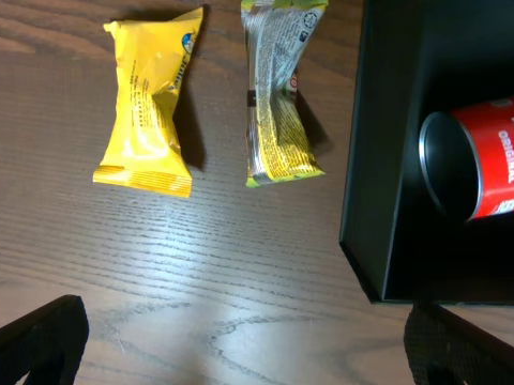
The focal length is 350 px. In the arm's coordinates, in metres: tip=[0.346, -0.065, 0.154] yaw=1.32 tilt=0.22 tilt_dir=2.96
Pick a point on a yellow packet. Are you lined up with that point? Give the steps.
Yellow packet: pixel (141, 165)
Going straight down, the gripper lands at: (246, 185)
Offset right in the picture ≈ -0.067 m
Offset up in the picture ≈ 0.019 m
Picture right, in the arm's axes = (cos(yaw), sin(yaw)) = (cos(1.32), sin(1.32)) = (0.248, 0.969)
Picture up, in the arm's axes = (-sin(yaw), cos(yaw)) = (-0.969, 0.248)
Move = offset right * picture right + offset up * picture up = -0.067 * (0.248, 0.969) + 0.019 * (-0.969, 0.248) = (-0.035, -0.060) m
Goal = tip + move = (0.346, -0.065) + (-0.035, -0.060) = (0.311, -0.125) m
Distance to move = sqrt((-0.035)^2 + (-0.060)^2) = 0.069 m
Lined up (within 0.02 m)? 0.069 >= 0.02, so no
